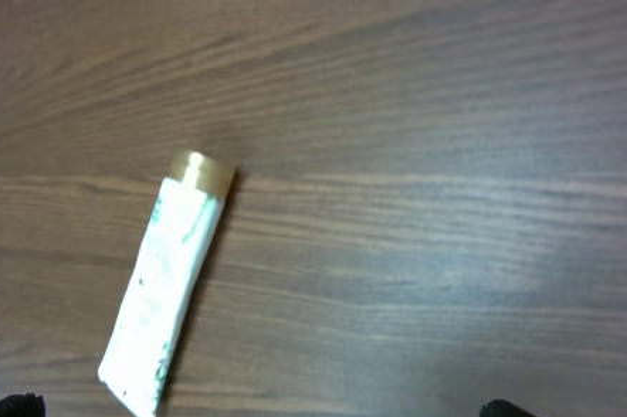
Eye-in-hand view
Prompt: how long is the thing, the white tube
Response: 21 cm

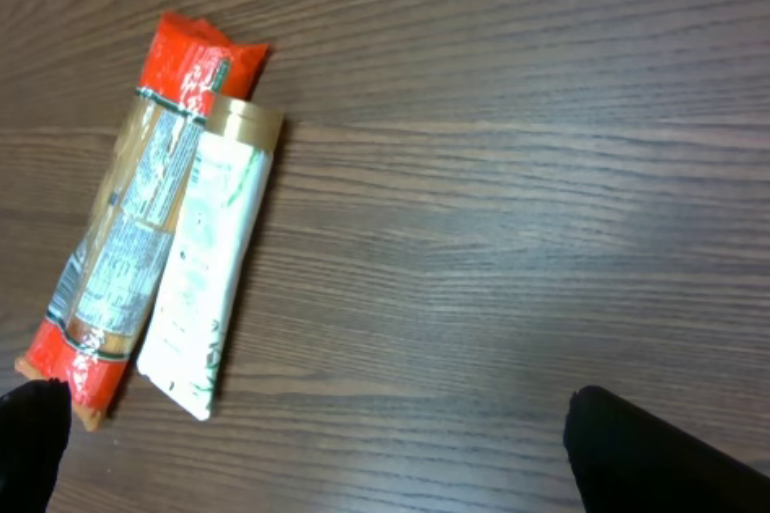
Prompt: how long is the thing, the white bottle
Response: 21 cm

